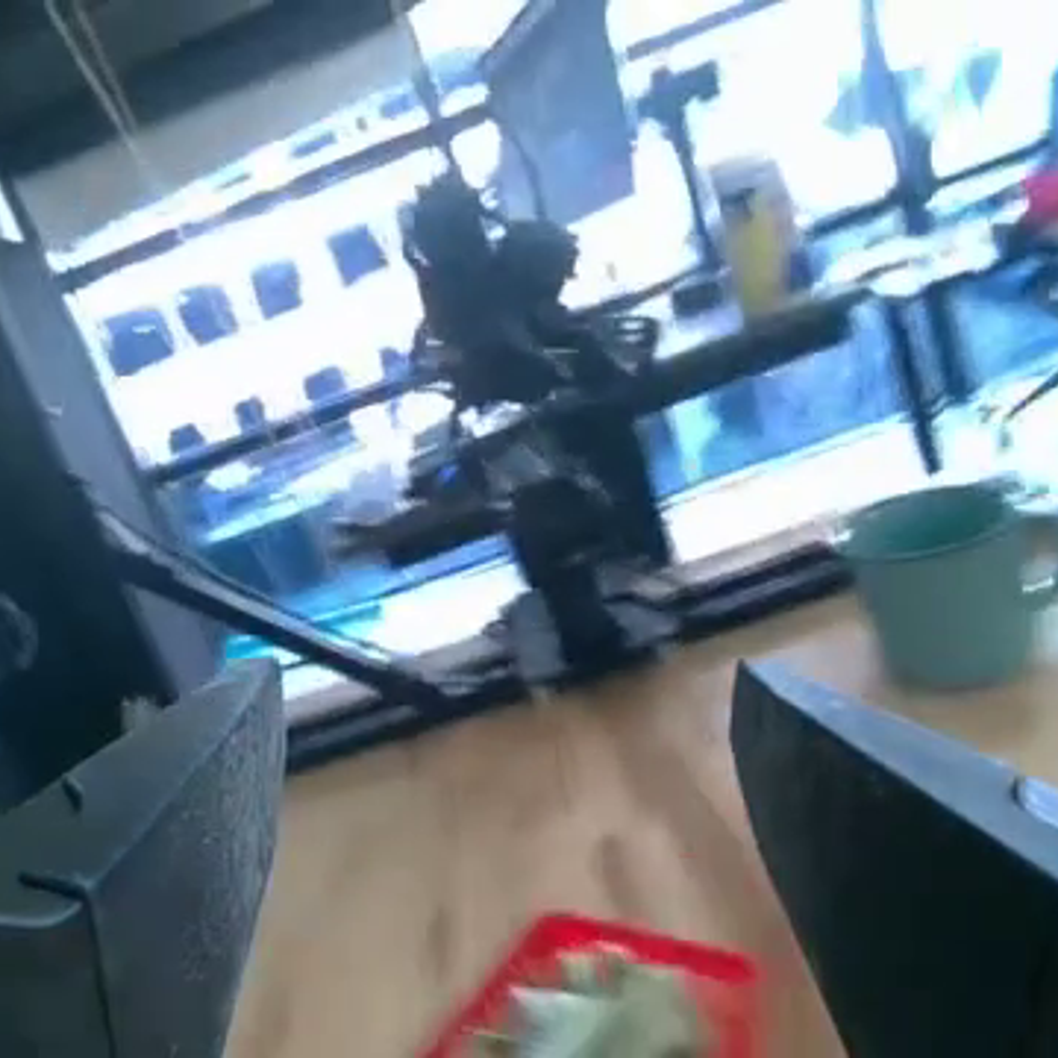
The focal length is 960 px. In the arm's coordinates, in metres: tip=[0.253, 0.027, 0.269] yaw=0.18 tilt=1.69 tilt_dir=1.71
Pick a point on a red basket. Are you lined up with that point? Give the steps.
Red basket: at (562, 936)
Where the gripper would land if lowered straight down: below the picture
Gap right in the picture ≈ -0.040 m
Gap up in the picture ≈ 0.278 m
Picture right, in the arm's axes = (cos(yaw), sin(yaw)) = (cos(0.18), sin(0.18)) = (0.984, 0.179)
Picture up, in the arm's axes = (-sin(yaw), cos(yaw)) = (-0.179, 0.984)
Move = gap right * picture right + gap up * picture up = -0.040 * (0.984, 0.179) + 0.278 * (-0.179, 0.984) = (-0.089, 0.266) m
Goal = tip + move = (0.253, 0.027) + (-0.089, 0.266) = (0.164, 0.293) m
Length of the move = sqrt((-0.089)^2 + 0.266^2) = 0.280 m
Lined up (within 0.02 m)? 0.280 >= 0.02, so no
